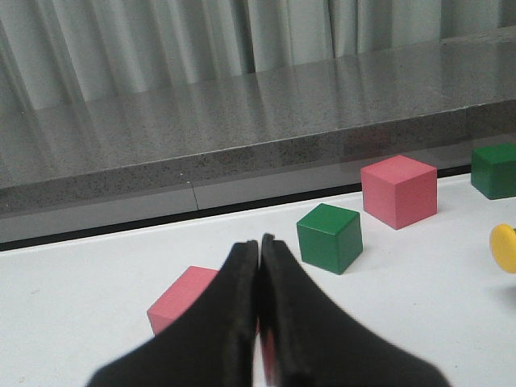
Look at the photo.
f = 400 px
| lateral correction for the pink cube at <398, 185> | right |
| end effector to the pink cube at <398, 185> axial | 12.0 in |
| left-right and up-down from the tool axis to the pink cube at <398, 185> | right 6.2 in, down 3.5 in |
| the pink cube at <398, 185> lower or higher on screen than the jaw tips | higher |
